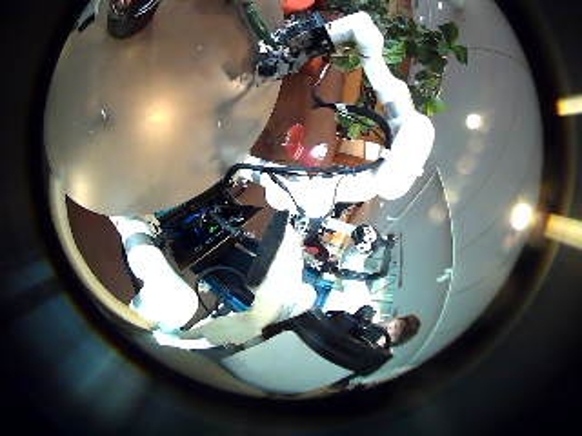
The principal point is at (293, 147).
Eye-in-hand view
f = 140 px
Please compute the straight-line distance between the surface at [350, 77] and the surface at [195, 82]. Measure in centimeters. About 649.0cm apart.
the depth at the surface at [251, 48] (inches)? Somewhere near 15.1in.
